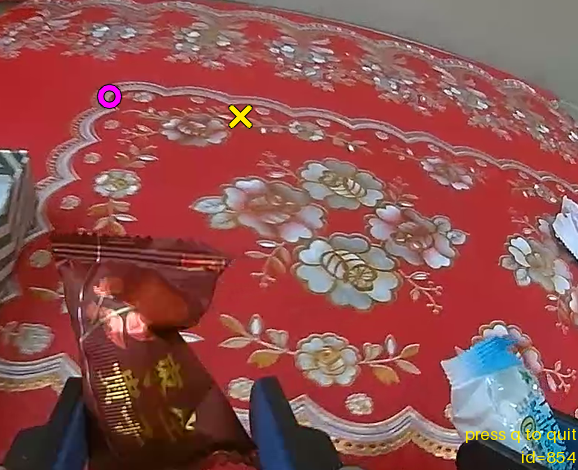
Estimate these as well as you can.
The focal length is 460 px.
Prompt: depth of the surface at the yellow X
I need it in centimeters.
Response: It's roughly 33.9 cm from the lens.

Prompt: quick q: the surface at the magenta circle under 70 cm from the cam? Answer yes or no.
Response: Yes.

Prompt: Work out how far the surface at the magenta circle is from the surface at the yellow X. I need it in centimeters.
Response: About 10.5 cm.

